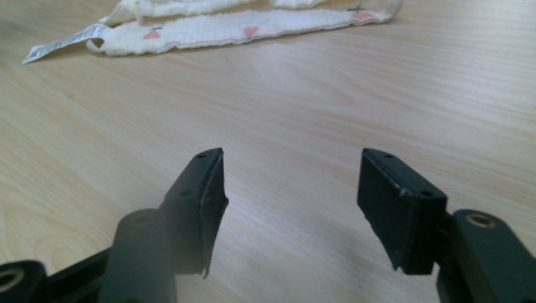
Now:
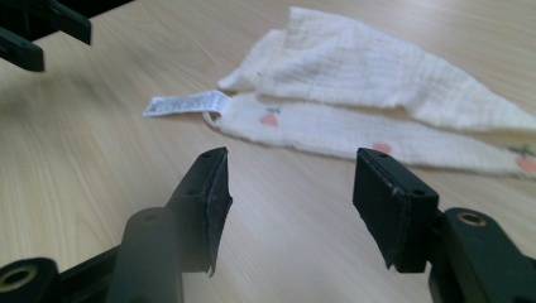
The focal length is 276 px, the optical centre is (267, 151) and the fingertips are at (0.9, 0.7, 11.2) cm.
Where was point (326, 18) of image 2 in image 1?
out of view
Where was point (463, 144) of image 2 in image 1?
[315, 14]
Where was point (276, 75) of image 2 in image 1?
out of view
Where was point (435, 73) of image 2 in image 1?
out of view
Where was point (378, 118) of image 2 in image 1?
[247, 12]
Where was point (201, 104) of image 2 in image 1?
[82, 36]
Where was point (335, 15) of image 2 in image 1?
out of view
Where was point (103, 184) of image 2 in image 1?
out of view
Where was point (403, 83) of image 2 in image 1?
out of view
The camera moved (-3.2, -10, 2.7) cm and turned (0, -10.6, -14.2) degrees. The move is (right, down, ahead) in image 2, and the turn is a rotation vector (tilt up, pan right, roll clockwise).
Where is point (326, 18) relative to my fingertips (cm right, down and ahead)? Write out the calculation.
Match in image 1: out of view, so can't triangulate
Depth: about 28.4 cm
Right of the camera = (x - centre x) * depth / focal length = (326 - 267) * 28.4 / 276 = 6.1 cm
Down from the camera = (y - centre y) * depth / focal length = (18 - 151) * 28.4 / 276 = -13.7 cm
From the fingertips = (right, down, depth) - fingertips = (6.1, -13.7, 28.4) - (0.9, 0.7, 11.2) = (5.2, -14.4, 17.2) cm
Is that point where the fingertips would close? no
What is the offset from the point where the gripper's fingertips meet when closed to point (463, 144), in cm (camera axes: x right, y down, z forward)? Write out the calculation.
Match in image 1: (315, 14)
Lens distortion: small
Corrected for the turn = (315, 14) rotated by (0, 10.6, 14.2) degrees = (405, 29)
Parallax in y = 29 - 144 = -115 px
Pixels from centre = 29 - 151 = -122 px
Depth = (focal length * move down - pixels from centre * move ahead) / parallax = (276 * (-10) - (-122) * 2.7) / (-115) = (-2760 - (-329.4)) / (-115) = -2430.6 / (-115) = 21.1 cm
Right of the camera = (x - centre x) * depth / focal length = (463 - 267) * 21.1 / 276 = 15.0 cm
Down from the camera = (y - centre y) * depth / focal length = (144 - 151) * 21.1 / 276 = -0.5 cm
From the fingertips = (right, down, depth) - fingertips = (15.0, -0.5, 21.1) - (0.9, 0.7, 11.2) = (14.1, -1.2, 9.9) cm
Is that point where the fingertips would close? no
